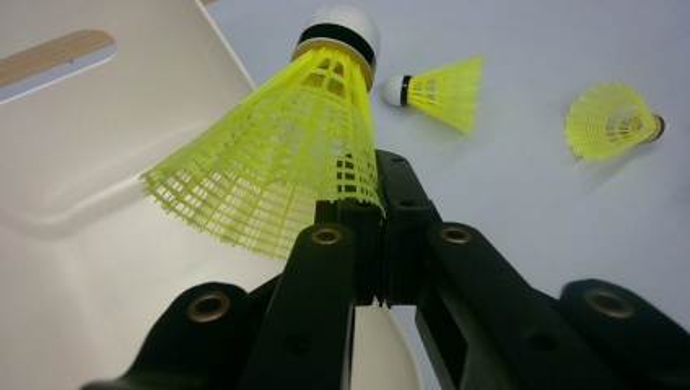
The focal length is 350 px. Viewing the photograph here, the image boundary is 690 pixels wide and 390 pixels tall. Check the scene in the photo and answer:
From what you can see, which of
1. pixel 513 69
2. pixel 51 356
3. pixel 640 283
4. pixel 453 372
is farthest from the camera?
pixel 513 69

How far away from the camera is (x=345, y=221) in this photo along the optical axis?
8.9 cm

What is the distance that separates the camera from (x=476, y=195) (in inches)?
12.04

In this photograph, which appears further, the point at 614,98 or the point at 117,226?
the point at 614,98

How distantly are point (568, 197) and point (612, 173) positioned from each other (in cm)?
5.3

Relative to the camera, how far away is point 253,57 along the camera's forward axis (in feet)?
1.079

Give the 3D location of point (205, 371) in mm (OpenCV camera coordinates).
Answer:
(-20, 25, 50)

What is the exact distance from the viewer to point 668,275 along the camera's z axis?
29.6 centimetres

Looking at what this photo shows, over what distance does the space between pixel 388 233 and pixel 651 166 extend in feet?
1.198

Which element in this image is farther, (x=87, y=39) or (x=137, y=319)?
(x=87, y=39)

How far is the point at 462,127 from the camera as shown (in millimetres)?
298

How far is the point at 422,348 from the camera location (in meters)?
0.264

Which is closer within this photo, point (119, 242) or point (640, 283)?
point (119, 242)

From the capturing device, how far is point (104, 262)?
26.3cm

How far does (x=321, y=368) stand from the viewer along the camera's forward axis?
48 mm

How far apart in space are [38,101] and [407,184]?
0.240 m

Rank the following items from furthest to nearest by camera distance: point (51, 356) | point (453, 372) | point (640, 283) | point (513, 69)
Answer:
point (513, 69), point (640, 283), point (51, 356), point (453, 372)

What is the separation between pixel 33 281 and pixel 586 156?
1.498ft

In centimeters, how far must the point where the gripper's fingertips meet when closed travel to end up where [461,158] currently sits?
23.2

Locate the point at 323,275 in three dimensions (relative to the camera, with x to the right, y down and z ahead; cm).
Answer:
(-0.4, 1.5, 6.7)

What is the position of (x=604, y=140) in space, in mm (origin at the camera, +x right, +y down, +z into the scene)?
(235, -50, 318)

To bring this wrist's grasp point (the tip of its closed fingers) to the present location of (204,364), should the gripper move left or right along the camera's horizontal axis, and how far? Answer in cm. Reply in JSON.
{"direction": "left", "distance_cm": 2.5}

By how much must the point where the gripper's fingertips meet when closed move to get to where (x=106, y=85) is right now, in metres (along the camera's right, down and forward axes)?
(-0.160, -0.067, 0.120)

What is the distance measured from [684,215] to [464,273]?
0.374m

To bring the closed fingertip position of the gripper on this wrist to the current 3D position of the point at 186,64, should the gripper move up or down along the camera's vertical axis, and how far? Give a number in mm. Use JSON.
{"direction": "up", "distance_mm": 83}

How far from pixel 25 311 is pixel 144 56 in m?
0.201

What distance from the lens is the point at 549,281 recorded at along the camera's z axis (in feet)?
0.945
